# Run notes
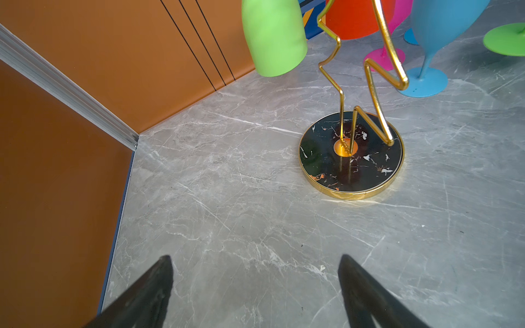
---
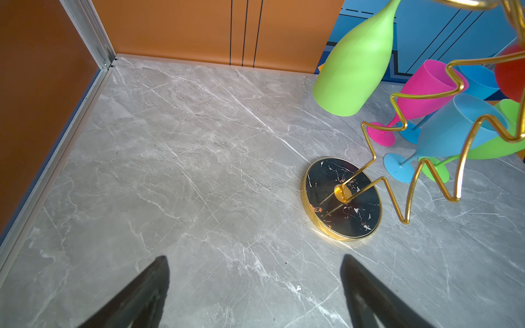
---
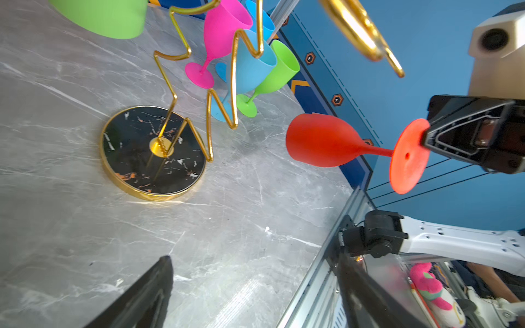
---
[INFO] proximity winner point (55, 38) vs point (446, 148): Point (446, 148)
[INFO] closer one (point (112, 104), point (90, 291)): Point (90, 291)
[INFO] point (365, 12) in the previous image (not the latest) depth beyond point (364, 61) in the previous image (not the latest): 10.2 inches
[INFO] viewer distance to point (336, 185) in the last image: 25.5 inches
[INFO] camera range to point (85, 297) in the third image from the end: 14.5 inches
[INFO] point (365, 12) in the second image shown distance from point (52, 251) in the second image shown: 30.8 inches
